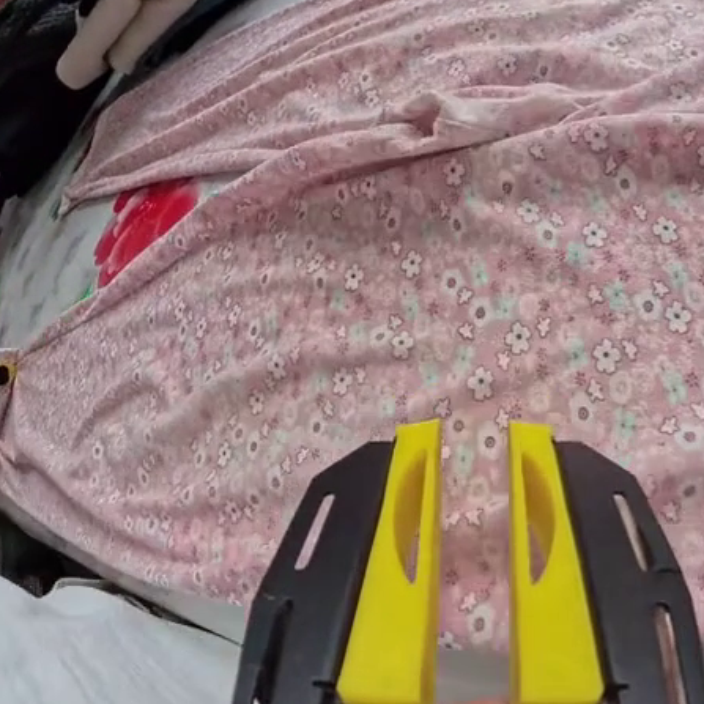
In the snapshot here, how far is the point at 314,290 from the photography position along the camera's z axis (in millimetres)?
257

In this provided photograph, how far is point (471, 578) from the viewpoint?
15.9 cm

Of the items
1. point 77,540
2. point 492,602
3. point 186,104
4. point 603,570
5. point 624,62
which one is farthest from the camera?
point 186,104

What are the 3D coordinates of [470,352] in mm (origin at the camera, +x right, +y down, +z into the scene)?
(54, -1, 199)

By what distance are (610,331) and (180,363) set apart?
0.27 meters

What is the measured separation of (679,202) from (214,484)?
0.949 ft

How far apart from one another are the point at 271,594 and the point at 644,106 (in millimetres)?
271

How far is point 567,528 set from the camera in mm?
74

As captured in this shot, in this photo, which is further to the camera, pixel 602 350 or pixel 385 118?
pixel 385 118

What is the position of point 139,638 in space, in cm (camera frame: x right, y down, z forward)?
(-15.3, 17.9, 24.2)

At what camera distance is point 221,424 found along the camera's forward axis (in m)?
0.27

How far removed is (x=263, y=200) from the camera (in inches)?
11.68

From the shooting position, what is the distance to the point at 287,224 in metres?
0.28

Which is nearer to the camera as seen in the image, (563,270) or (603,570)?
(603,570)

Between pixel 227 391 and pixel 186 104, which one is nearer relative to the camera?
pixel 227 391

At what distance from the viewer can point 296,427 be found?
23.3cm

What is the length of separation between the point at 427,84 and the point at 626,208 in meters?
0.16

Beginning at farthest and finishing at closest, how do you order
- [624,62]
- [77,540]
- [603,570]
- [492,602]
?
[77,540], [624,62], [492,602], [603,570]

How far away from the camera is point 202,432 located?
273mm

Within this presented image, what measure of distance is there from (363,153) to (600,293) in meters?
0.16

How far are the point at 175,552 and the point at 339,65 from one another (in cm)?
35.5

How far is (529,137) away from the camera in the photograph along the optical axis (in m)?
0.21

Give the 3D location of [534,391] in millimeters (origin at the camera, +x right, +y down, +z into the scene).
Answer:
(78, 15, 178)
